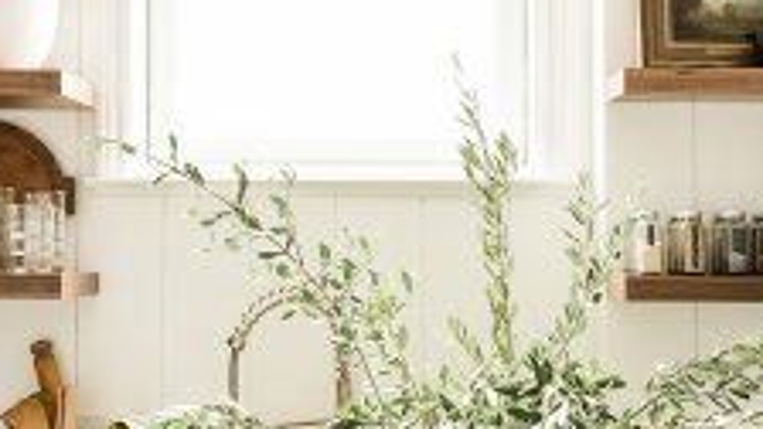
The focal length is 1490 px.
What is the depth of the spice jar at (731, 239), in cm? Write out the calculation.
Endpoints: (731, 211), (731, 275)
Real size ~ 10.5 cm
Size in pixels = 275 - 211 = 64 px
Depth = focal length * real size / size in pixels = 1490 * 10.5 / 64 = 244.5 cm
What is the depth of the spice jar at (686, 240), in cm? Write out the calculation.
Endpoints: (685, 213), (686, 275)
Real size ~ 10.3 cm
Size in pixels = sqrt((686 - 685)**2 + (275 - 213)**2) = 62 px
Depth = focal length * real size / size in pixels = 1490 * 10.3 / 62 = 247.5 cm
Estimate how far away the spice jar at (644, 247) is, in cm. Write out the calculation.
Endpoints: (646, 211), (646, 275)
Real size ~ 10.6 cm
Size in pixels = 275 - 211 = 64 px
Depth = focal length * real size / size in pixels = 1490 * 10.6 / 64 = 246.8 cm
